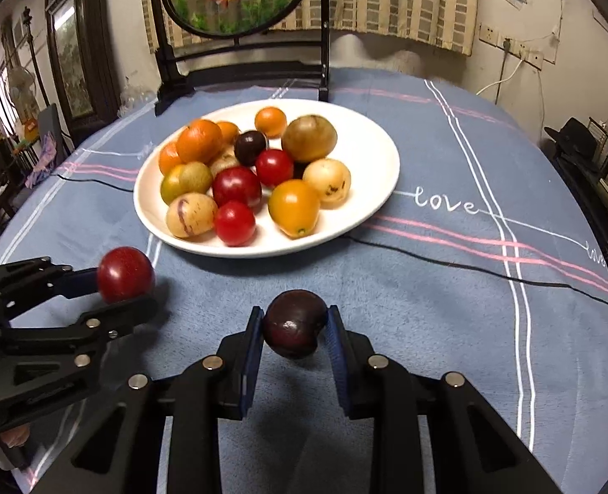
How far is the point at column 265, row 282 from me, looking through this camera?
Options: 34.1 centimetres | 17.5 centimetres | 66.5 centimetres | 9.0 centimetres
17.5 centimetres
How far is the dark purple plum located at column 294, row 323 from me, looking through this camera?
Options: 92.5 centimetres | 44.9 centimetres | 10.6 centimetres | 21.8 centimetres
10.6 centimetres
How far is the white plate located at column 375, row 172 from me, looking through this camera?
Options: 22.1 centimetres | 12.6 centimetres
22.1 centimetres
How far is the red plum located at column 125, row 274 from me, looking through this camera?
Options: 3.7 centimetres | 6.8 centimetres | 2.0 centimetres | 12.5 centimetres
12.5 centimetres
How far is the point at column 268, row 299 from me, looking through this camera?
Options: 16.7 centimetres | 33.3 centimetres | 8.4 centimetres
16.7 centimetres
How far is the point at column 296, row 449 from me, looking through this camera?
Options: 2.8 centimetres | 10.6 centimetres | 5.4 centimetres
10.6 centimetres
